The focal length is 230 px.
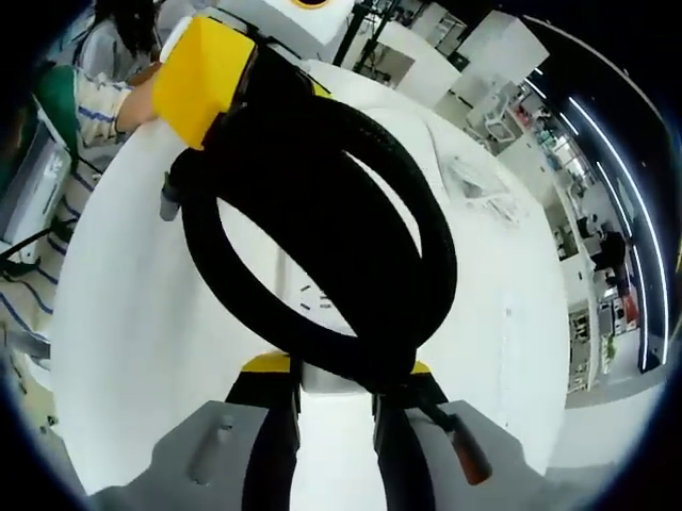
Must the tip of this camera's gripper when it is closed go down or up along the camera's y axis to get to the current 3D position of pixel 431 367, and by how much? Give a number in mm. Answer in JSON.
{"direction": "down", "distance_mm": 68}

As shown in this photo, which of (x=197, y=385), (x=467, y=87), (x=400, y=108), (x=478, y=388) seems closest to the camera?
(x=197, y=385)

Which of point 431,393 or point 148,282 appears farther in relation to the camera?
point 148,282

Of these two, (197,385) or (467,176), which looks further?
(467,176)

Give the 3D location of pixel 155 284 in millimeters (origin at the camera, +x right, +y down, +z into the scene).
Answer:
(-156, 25, 144)

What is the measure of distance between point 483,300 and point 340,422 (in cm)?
25.6

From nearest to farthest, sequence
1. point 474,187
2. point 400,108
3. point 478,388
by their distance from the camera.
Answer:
point 478,388 → point 474,187 → point 400,108

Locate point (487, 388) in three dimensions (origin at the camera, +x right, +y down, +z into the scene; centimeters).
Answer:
(21.5, 19.2, 23.0)

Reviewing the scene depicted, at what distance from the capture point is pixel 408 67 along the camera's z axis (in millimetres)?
1288

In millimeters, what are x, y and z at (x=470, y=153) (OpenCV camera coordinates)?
(320, -246, 439)

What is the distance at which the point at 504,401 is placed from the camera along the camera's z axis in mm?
235

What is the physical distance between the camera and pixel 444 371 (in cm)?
21.5

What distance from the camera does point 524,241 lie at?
42.0 cm

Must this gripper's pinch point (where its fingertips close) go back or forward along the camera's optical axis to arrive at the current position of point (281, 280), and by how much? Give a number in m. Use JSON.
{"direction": "forward", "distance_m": 0.062}

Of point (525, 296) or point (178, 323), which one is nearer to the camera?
point (178, 323)

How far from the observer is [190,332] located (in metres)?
0.145

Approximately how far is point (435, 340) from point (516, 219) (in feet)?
1.176

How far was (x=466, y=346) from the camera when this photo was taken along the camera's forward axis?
23.9 cm

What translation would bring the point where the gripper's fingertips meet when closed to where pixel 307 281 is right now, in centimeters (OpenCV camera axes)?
(-3.9, -3.2, 7.0)

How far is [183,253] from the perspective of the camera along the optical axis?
0.163 metres

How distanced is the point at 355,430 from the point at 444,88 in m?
2.163

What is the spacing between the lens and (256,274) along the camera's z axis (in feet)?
0.601

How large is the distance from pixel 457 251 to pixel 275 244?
24.3 centimetres

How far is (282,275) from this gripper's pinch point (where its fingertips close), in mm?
95

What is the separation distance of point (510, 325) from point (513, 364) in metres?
0.072

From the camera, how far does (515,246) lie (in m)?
0.382

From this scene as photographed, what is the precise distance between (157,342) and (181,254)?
0.261ft
